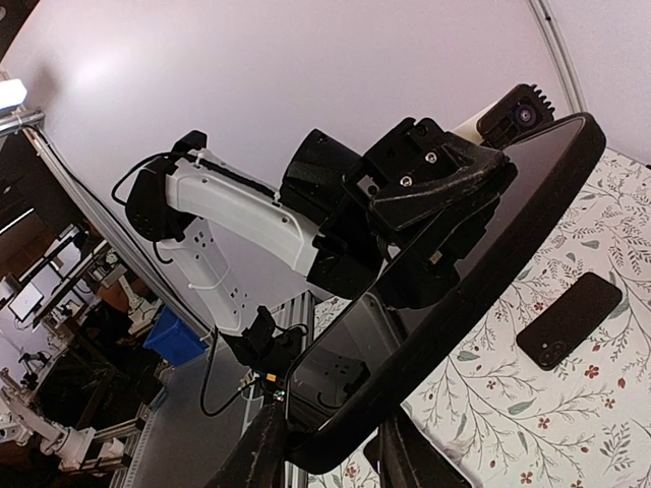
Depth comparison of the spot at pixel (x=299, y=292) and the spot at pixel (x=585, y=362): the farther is the spot at pixel (x=299, y=292).
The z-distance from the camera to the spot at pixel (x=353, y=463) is 0.382 m.
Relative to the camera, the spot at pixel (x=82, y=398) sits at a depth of 2.666 m.
